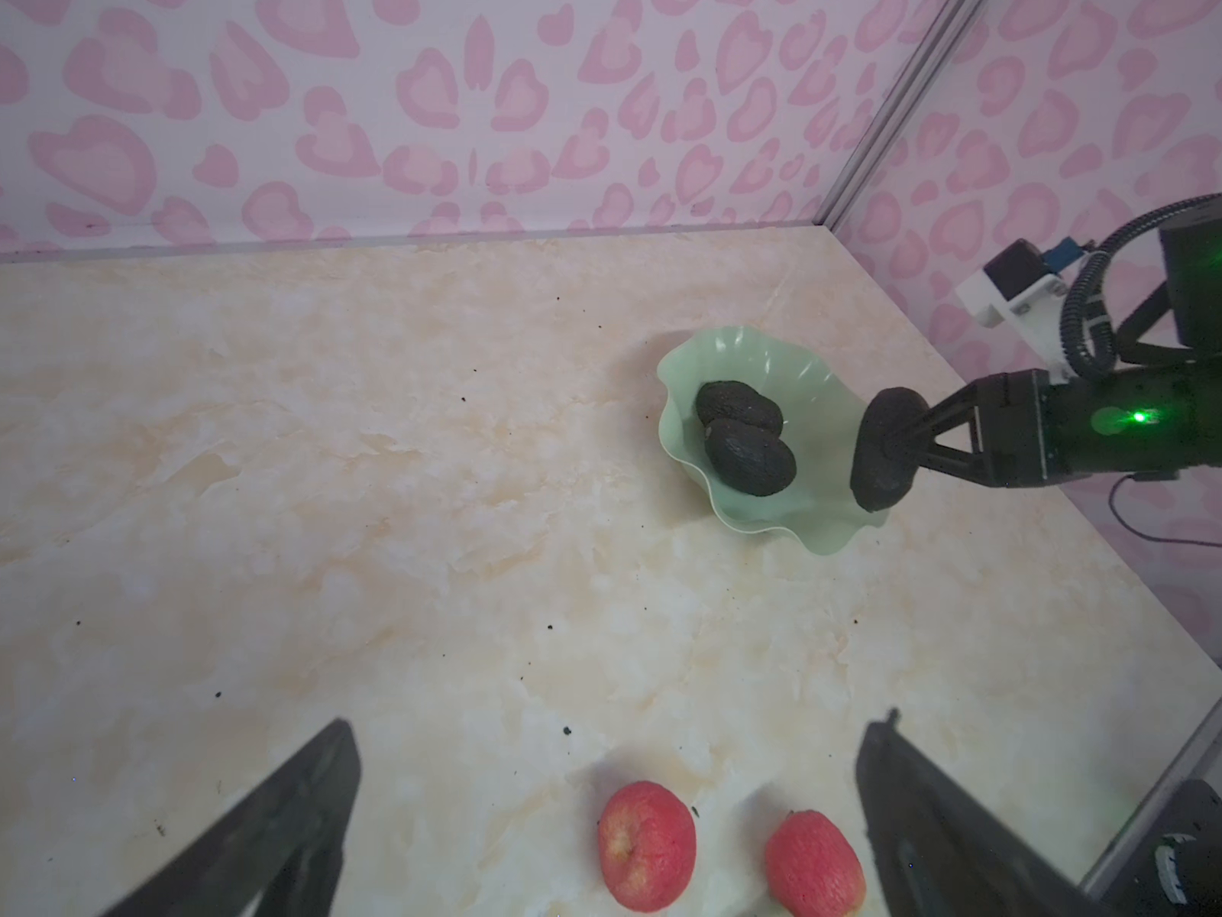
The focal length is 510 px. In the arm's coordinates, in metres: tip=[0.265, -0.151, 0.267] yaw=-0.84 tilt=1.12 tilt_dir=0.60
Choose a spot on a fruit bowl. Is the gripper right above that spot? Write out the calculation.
Fruit bowl: pixel (818, 510)
Going straight down, the gripper lands at: (480, 833)
Gap right in the picture ~ 0.271 m
Gap up in the picture ~ 0.226 m
Picture right, in the arm's axes = (cos(yaw), sin(yaw)) = (cos(-0.84), sin(-0.84)) = (0.667, -0.745)
Picture up, in the arm's axes = (-sin(yaw), cos(yaw)) = (0.745, 0.667)
Move = gap right * picture right + gap up * picture up = 0.271 * (0.667, -0.745) + 0.226 * (0.745, 0.667) = (0.349, -0.051) m
New position = tip + move = (0.265, -0.151) + (0.349, -0.051) = (0.614, -0.202) m
Distance to move = sqrt(0.349**2 + (-0.051)**2) = 0.353 m
Lined up (within 0.02 m)? 0.353 >= 0.02, so no
